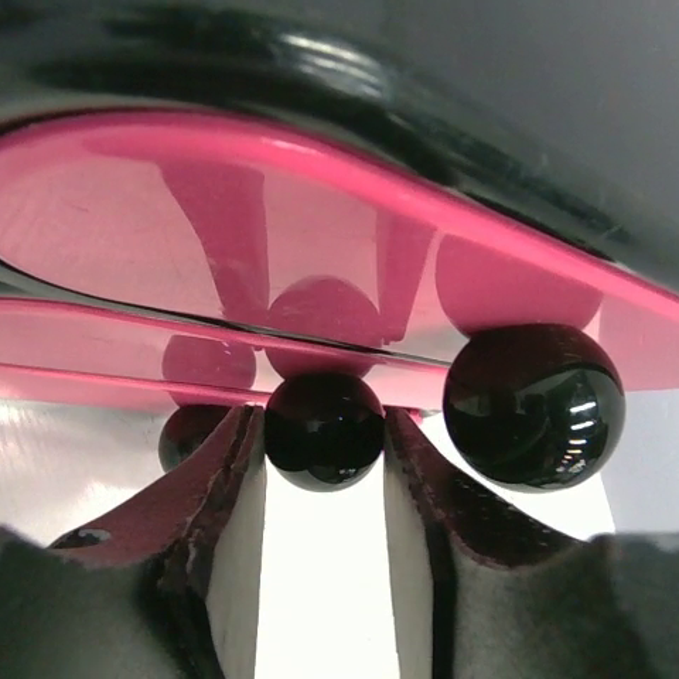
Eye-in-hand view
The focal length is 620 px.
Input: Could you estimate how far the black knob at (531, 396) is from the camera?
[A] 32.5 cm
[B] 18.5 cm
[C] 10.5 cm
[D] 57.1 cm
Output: [C] 10.5 cm
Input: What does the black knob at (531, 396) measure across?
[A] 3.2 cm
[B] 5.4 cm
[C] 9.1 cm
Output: [A] 3.2 cm
